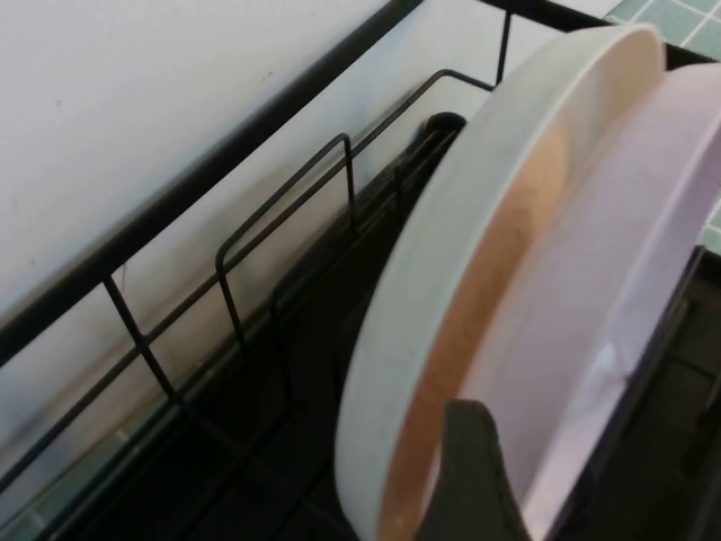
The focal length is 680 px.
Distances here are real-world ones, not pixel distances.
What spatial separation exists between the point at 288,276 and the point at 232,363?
5.9 cm

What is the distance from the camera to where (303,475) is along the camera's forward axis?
0.320 m

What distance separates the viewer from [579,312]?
0.135 meters

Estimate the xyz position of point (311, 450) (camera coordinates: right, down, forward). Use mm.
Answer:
(-25, 83, 328)

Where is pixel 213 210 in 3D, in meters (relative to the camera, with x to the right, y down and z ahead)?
(-0.070, -0.031, 0.321)

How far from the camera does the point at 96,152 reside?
25.3cm

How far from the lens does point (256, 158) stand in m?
0.325

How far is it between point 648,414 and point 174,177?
0.811 ft

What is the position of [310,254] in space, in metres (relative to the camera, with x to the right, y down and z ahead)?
(-0.031, -0.013, 0.400)

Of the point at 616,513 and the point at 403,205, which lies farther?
the point at 403,205

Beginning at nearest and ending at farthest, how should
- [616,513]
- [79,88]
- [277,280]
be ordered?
1. [79,88]
2. [616,513]
3. [277,280]

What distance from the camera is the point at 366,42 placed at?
1.114 feet

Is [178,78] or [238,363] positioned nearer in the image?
[178,78]

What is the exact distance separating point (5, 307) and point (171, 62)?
0.110 meters

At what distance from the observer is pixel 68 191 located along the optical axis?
25.2cm

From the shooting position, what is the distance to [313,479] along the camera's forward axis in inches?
12.34

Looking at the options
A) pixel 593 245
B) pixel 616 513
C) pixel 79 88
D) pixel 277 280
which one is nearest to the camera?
pixel 593 245

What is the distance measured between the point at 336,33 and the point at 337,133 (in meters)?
0.056

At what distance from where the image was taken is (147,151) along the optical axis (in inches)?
10.68

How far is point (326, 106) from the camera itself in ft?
1.139

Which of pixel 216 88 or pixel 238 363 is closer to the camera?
pixel 216 88

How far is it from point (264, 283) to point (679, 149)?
26.6cm

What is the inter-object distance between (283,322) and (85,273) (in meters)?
0.128
